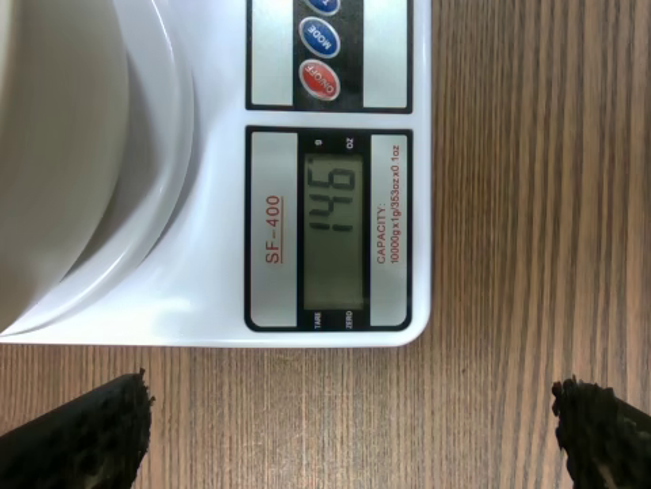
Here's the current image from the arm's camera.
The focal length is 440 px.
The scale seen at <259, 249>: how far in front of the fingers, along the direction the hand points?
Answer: 59 mm.
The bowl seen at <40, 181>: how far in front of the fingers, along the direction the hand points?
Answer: 5 mm.
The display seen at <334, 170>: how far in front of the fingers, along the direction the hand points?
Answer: 73 mm.
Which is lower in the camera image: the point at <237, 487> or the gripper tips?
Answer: The point at <237, 487>.
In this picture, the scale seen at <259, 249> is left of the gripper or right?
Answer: Left.
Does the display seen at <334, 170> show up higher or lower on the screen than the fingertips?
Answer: Higher.
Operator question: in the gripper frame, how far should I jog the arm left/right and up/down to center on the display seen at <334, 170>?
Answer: Left: 10 mm, up: 30 mm.
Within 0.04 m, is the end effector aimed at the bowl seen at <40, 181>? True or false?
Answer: False.
